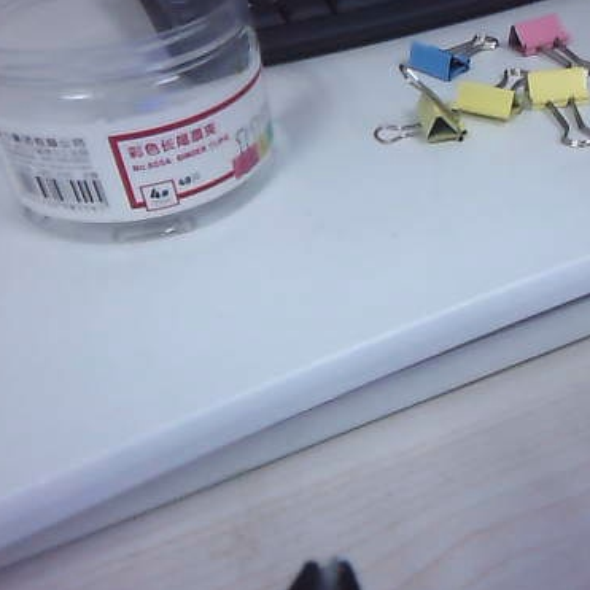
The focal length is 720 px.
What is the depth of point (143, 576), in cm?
22.0
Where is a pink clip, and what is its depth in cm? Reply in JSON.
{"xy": [538, 34], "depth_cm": 35.7}
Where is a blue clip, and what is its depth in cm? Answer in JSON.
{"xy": [431, 61], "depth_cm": 34.2}
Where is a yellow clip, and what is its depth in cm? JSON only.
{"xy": [563, 85], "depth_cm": 31.6}
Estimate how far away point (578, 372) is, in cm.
27.4
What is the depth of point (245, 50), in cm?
25.2
